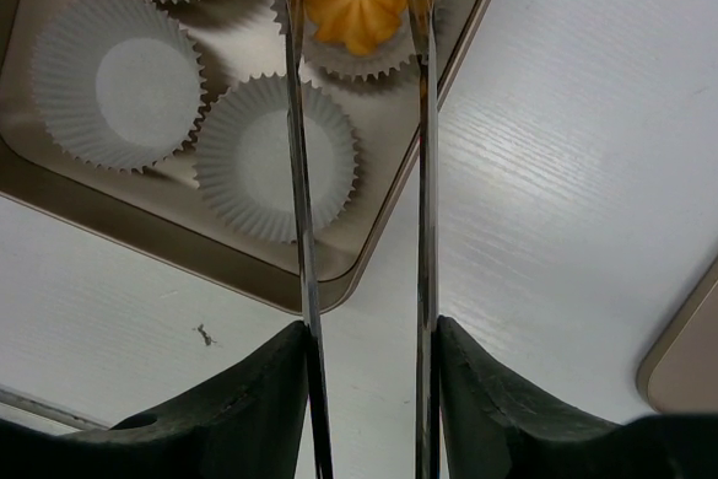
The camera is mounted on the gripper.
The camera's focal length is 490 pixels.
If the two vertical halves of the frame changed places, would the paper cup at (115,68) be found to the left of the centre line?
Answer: no
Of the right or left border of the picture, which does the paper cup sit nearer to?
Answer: left
